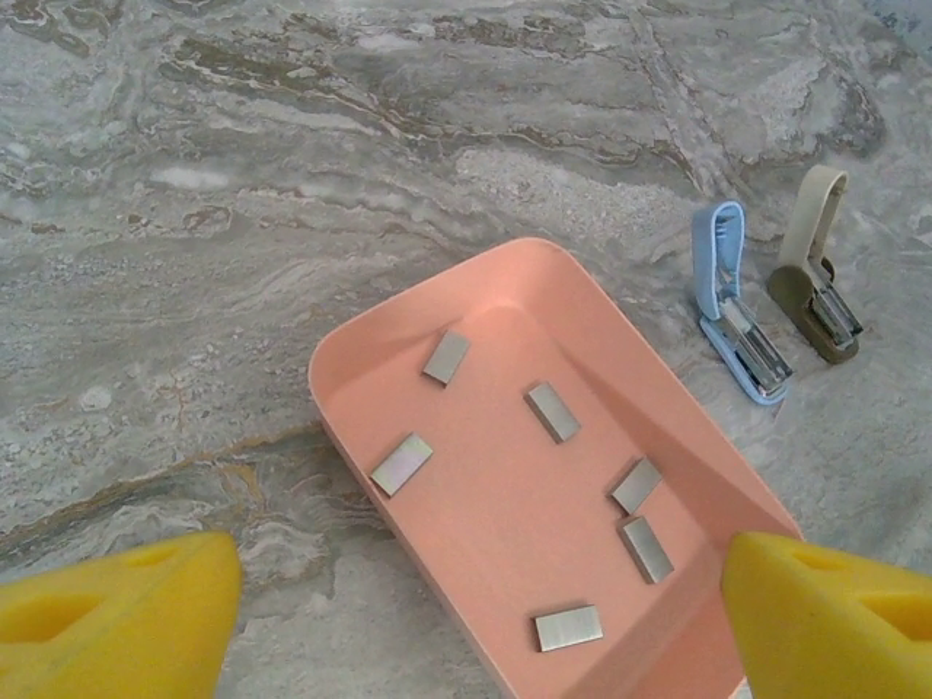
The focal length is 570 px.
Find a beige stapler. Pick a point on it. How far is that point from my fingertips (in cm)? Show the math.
Where the fingertips would meet: pixel (481, 565), depth ≈ 9.3 cm
Beige stapler: pixel (814, 275), depth ≈ 32.8 cm
Ahead = object depth - fingertip depth = 32.8 - 9.3 = 23.5 cm
Right of the fingertips ≈ 19.6 cm
Down from the fingertips ≈ -7.8 cm
Total distance = √(ahead² + right² + down²) = √(23.5² + 19.6² + (-7.8)²) = 31.6 cm
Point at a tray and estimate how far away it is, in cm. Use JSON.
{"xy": [488, 495], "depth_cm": 24.1}
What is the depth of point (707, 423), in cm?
24.2
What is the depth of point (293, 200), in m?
0.28
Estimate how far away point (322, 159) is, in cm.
29.8
